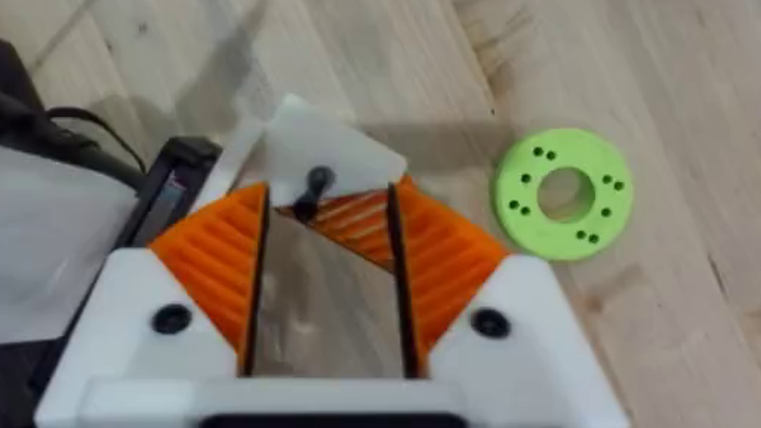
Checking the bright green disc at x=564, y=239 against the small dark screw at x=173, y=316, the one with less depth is the small dark screw.
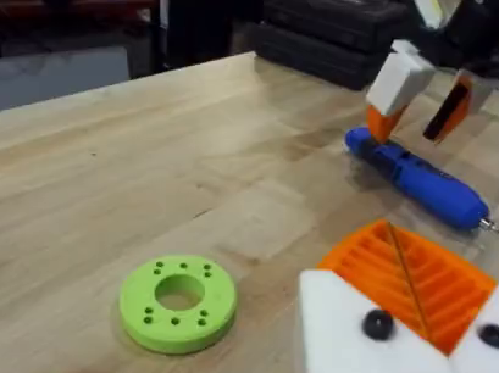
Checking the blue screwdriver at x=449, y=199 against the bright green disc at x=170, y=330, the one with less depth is the bright green disc.
